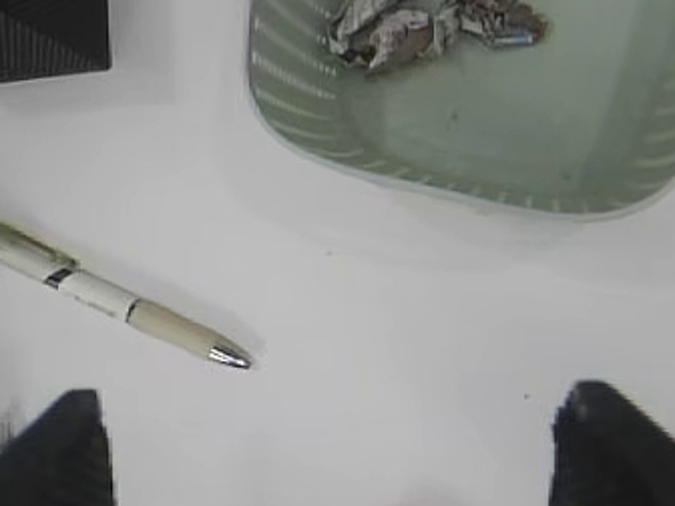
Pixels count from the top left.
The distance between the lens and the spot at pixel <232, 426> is 40.9 centimeters.
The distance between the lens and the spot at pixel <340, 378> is 40.1 centimeters.
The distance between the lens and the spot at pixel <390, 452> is 39.5 centimeters.
